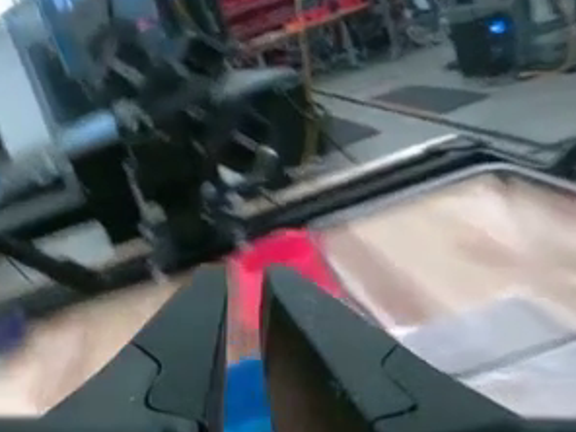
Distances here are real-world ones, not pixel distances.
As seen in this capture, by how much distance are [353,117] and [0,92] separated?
2.716m

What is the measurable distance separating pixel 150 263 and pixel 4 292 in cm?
24.1

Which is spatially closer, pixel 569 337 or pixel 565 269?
pixel 569 337

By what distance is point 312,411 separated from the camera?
0.080 m

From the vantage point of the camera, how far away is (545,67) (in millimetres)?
5132

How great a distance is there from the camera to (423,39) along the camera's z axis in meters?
5.293

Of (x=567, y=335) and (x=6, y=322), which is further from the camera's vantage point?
(x=6, y=322)

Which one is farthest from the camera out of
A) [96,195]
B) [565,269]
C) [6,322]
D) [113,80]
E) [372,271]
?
[96,195]

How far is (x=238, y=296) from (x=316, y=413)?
563 millimetres

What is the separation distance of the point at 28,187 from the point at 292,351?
1231mm

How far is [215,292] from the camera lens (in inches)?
3.56

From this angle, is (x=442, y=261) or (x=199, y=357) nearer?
(x=199, y=357)

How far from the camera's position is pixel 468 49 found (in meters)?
5.263

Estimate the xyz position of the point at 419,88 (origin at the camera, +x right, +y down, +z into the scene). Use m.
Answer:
(1.037, -1.045, 5.315)

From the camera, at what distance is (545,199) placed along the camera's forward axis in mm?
672

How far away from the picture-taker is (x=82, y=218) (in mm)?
1109

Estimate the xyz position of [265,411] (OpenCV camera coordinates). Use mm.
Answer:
(-17, 132, 436)

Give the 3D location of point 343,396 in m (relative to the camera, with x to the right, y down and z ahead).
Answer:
(0.005, 0.019, 0.069)

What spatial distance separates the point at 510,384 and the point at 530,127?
3689 millimetres

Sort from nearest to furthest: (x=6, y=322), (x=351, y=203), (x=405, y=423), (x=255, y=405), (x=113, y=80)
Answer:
1. (x=405, y=423)
2. (x=255, y=405)
3. (x=113, y=80)
4. (x=6, y=322)
5. (x=351, y=203)

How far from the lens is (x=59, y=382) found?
1.900ft

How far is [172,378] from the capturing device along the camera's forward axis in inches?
2.56

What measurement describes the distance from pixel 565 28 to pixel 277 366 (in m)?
5.660
